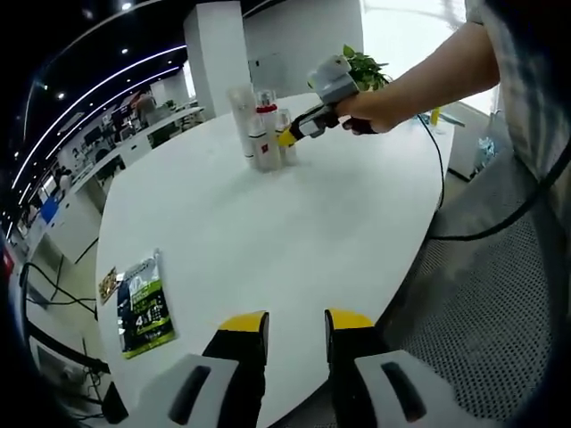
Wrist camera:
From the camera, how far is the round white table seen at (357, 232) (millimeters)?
248 mm

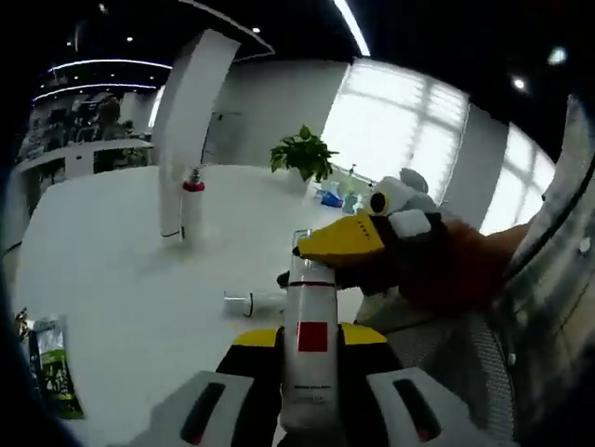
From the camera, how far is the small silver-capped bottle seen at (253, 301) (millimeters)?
257 mm

